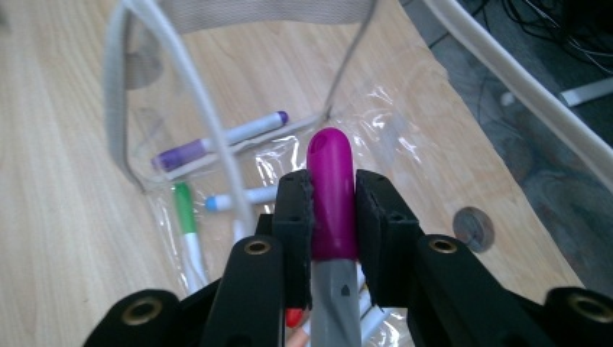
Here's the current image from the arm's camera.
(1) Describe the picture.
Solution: A black gripper holds a marker with a magenta cap above a clear pouch and several colourful markers on a wooden-looking table.
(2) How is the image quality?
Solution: Somewhat soft and grainy
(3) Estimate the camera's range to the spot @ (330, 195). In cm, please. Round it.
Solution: 10
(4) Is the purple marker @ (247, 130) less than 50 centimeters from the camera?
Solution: Yes
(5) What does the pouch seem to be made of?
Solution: It seems to be made of clear plastic with pale fabric-like edging.
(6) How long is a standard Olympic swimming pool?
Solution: 50 metres
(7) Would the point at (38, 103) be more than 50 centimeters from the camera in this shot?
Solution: No
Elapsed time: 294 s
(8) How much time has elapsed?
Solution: 294 seconds
